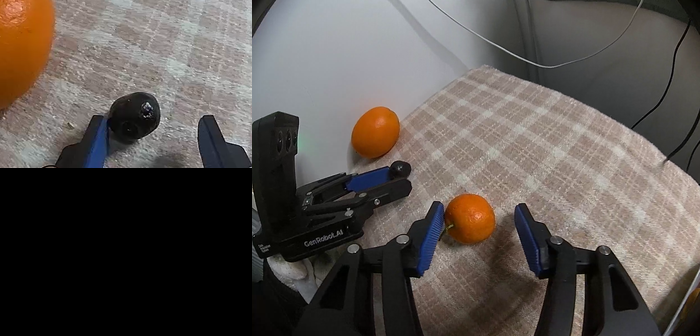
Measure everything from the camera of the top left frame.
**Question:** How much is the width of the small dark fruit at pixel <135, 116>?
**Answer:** 1.0 in

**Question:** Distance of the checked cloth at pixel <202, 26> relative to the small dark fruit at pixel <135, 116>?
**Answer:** 3.8 in

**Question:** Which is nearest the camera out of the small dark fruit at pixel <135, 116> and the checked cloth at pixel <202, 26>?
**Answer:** the small dark fruit

